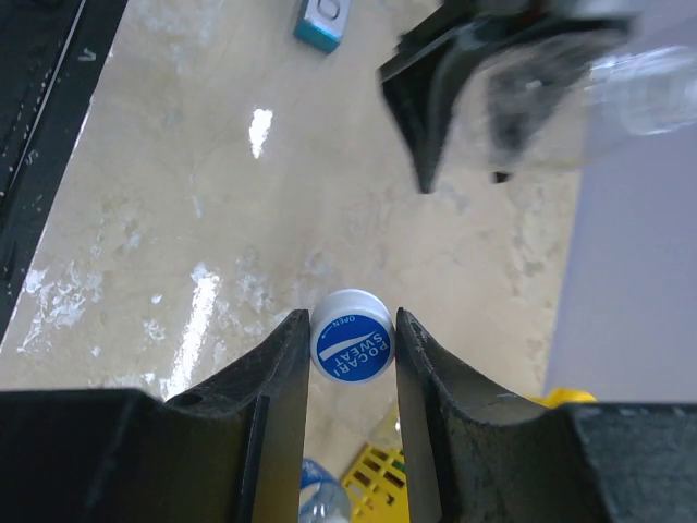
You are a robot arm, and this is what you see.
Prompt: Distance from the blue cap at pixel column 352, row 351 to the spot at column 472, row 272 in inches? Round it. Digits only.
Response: 20

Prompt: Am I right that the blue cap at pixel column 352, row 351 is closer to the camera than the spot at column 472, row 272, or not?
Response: Yep

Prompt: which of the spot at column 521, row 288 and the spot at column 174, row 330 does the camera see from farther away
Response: spot at column 521, row 288

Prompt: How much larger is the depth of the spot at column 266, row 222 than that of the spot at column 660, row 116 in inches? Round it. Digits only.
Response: 13

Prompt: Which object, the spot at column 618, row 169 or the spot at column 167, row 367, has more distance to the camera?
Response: spot at column 618, row 169

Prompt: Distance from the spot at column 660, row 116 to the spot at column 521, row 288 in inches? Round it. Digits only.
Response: 21

